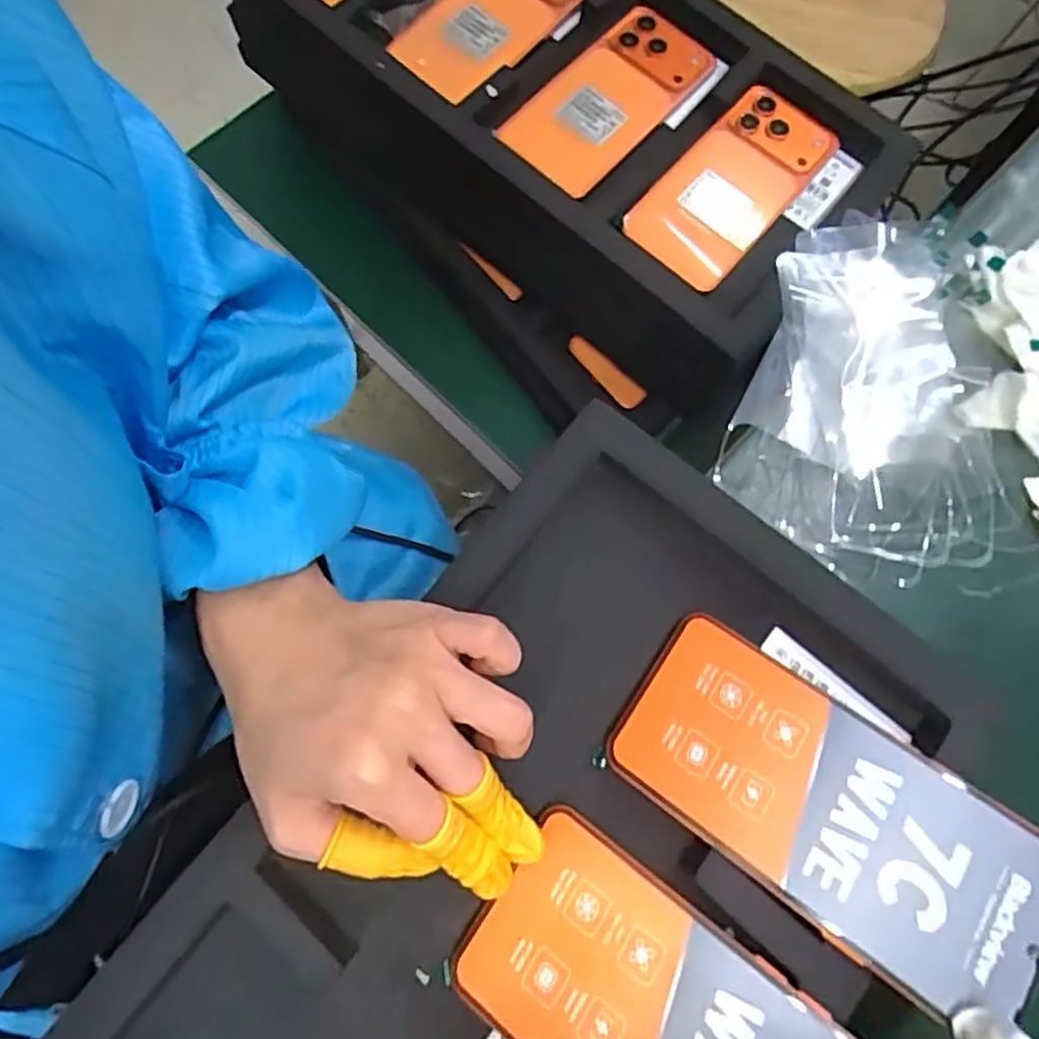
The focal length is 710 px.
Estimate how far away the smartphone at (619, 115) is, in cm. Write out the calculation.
Edges: (535, 170), (682, 30)
Physical size across the line of sight: about 14.1 cm
Apparent size = sqrt((682 - 535)^2 + (170 - 30)^2) = 203 px
Depth = focal length * physical size / apparent size = 710 * 14.1 / 203 = 49.3 cm
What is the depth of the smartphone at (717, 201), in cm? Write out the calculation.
Edges: (799, 109), (659, 262)
Physical size across the line of sight: about 14.1 cm
Apparent size = sqrt((799 - 659)^2 + (262 - 109)^2) = 207 px
Depth = focal length * physical size / apparent size = 710 * 14.1 / 207 = 48.4 cm
